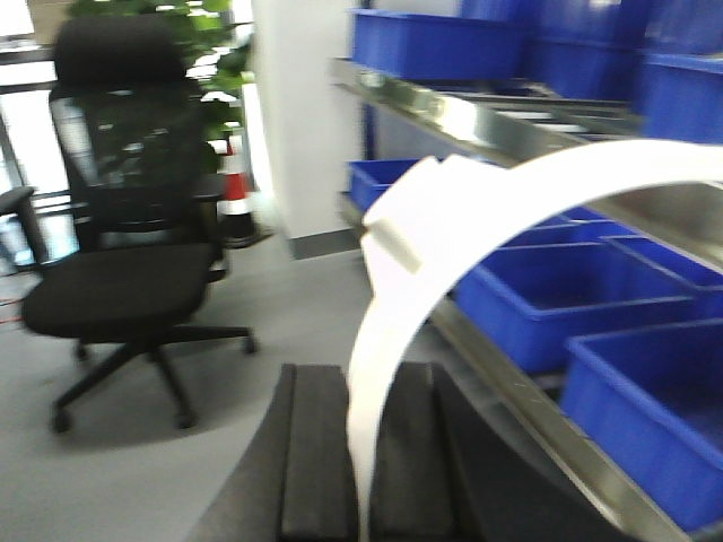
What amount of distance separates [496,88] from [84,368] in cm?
164.9

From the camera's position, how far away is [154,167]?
1.775 metres

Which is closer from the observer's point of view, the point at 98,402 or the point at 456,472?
the point at 456,472

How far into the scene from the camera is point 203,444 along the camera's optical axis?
1610 mm

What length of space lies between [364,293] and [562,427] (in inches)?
48.81

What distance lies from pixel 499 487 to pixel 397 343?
0.026 m

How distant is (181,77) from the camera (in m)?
1.782

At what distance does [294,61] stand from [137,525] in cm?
159.0

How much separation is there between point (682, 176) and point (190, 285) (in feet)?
5.295

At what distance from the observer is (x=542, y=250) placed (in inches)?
59.63

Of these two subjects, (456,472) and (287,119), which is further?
(287,119)

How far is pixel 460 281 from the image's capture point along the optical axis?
57.64 inches

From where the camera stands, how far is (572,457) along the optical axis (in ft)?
3.568

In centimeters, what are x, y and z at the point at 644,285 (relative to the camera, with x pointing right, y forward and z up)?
(70.7, 142.7, -7.7)

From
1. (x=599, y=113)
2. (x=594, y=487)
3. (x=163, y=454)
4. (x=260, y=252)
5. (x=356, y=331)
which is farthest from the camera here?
(x=260, y=252)

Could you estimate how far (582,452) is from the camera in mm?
1066

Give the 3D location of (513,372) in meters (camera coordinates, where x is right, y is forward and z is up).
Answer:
(0.332, 1.246, -0.260)

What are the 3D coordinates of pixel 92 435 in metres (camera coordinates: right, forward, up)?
(-0.794, 1.670, -0.532)

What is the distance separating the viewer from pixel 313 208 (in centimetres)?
239.1

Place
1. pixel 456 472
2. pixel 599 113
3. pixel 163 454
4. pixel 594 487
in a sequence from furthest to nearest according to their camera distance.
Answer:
pixel 163 454 > pixel 599 113 > pixel 594 487 > pixel 456 472

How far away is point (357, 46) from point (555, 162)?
180.8cm

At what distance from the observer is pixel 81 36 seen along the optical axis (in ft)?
5.310

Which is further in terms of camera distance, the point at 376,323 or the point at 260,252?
the point at 260,252
